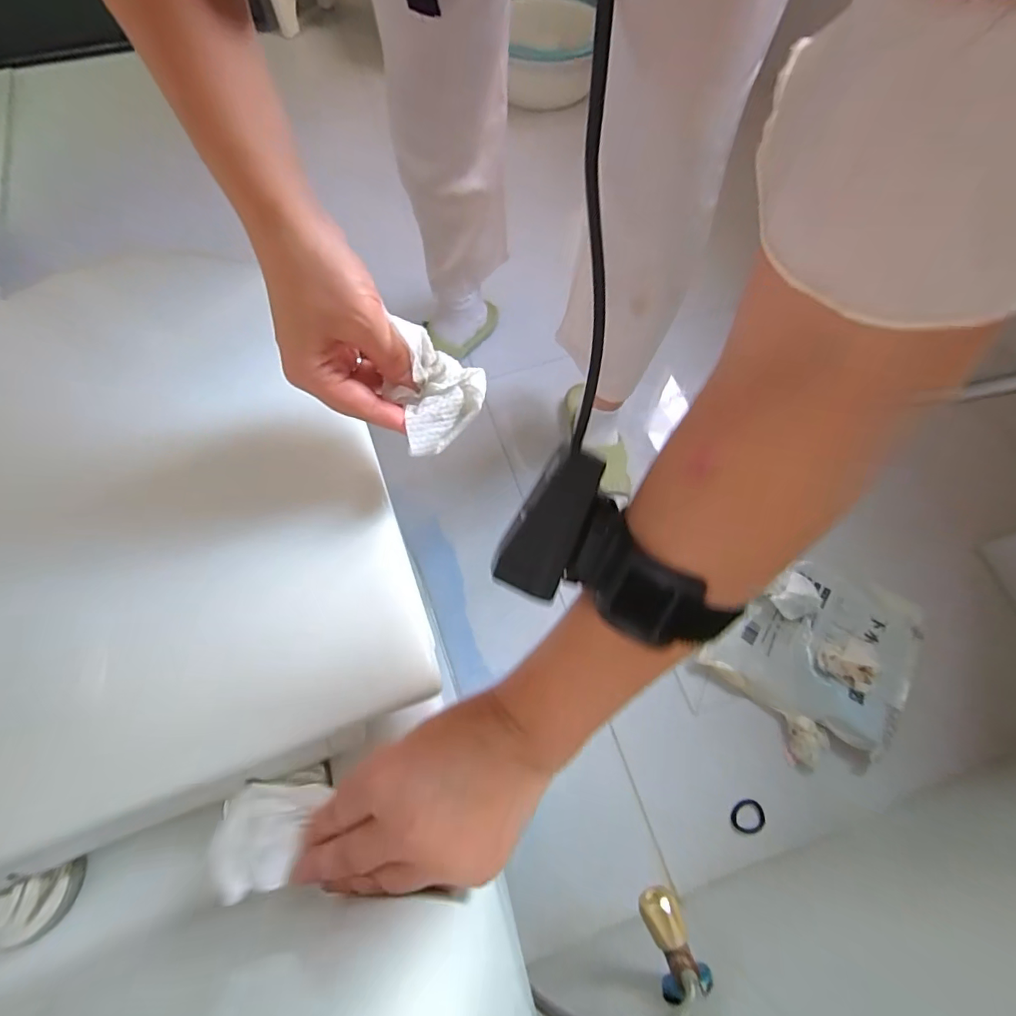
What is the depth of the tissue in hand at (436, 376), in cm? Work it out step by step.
Opposite edges: (412, 322), (413, 457)
True span ≈ 7.9 cm
Span in pixels = sqrt((413 - 412)^2 + (457 - 322)^2) = 135 px
Focal length ≈ 500 px
Distance from the camera = focal length * true span / span in pixels = 500 * 7.9 / 135 = 29.3 cm
